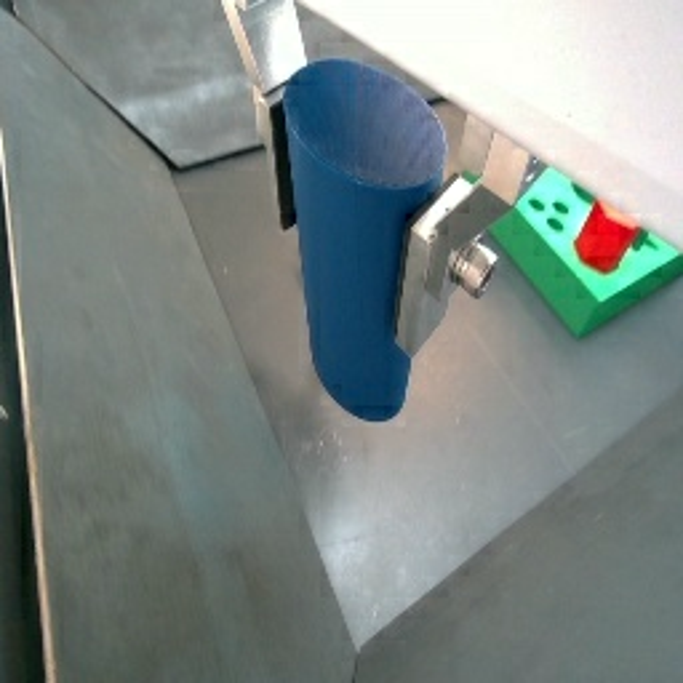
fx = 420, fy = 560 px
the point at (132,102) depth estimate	0.553 meters
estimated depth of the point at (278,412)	0.410 meters
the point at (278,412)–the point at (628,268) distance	0.420 meters
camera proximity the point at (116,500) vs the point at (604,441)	The point at (116,500)
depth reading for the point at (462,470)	0.396 meters
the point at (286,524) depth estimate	0.328 meters
